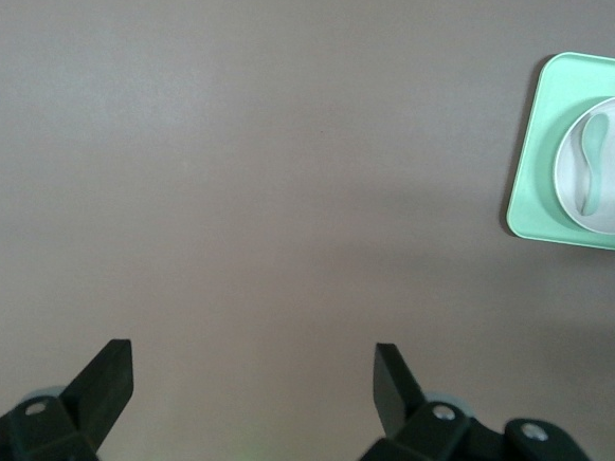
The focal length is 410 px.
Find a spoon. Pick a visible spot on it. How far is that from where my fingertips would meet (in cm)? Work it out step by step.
Where the fingertips would meet: at (253, 366), depth ≈ 16.4 cm
Spoon: at (595, 130), depth ≈ 56.4 cm
Forward = object depth − fingertip depth = 56.4 − 16.4 = 40.0 cm
Right of the fingertips ≈ 44.8 cm
Down from the fingertips ≈ -17.5 cm
Total distance = √(forward² + right² + down²) = √(40.0² + 44.8² + (-17.5)²) = 62.6 cm
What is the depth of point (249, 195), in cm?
60.0
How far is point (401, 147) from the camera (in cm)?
59.4
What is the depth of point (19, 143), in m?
0.582
